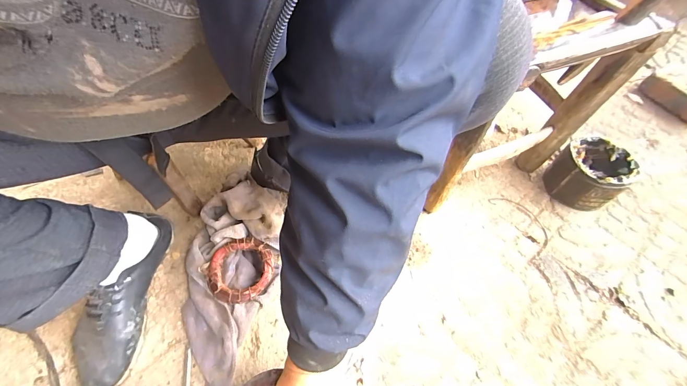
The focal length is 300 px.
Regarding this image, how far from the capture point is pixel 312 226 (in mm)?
234

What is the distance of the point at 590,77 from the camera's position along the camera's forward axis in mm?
502

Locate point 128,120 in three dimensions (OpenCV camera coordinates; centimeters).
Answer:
(-17.8, -6.0, 25.0)

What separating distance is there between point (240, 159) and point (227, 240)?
0.687ft

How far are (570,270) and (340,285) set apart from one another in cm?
50.9

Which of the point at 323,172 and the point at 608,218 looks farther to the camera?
the point at 608,218

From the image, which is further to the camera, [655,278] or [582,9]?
[655,278]

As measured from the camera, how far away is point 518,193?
0.632 meters

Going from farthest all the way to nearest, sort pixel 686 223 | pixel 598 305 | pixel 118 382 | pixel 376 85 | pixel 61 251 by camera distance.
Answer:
pixel 686 223, pixel 598 305, pixel 118 382, pixel 61 251, pixel 376 85

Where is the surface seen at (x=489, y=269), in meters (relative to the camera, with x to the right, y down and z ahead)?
(0.260, 0.136, 0.540)

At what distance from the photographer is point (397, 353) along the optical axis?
0.468m

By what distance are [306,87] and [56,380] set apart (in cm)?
57.3

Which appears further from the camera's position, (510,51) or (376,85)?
(510,51)

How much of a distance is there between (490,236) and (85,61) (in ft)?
2.011

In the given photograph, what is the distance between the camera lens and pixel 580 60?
0.382 m

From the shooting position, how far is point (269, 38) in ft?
0.458

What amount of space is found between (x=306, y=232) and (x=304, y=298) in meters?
0.067

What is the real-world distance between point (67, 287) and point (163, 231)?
0.519ft

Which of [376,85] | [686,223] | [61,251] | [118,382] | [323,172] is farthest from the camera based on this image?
[686,223]

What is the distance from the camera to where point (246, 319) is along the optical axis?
47.8 centimetres

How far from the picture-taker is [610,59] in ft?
1.530

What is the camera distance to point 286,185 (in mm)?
507

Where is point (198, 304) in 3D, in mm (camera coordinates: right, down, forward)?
(-229, 177, 479)
